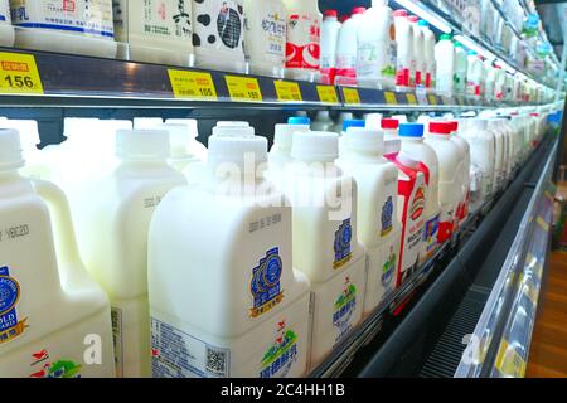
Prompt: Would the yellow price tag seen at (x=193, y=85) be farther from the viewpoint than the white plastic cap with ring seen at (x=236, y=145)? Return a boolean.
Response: True

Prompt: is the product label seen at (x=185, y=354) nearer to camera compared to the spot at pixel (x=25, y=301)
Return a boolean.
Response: False

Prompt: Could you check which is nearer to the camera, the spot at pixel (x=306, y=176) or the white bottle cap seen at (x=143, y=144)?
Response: white bottle cap seen at (x=143, y=144)

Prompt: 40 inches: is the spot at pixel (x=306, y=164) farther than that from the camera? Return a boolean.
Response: False

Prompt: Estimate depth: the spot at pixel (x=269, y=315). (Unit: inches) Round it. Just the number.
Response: 19

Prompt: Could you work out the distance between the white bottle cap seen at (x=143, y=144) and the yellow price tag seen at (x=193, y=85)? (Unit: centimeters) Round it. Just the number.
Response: 11

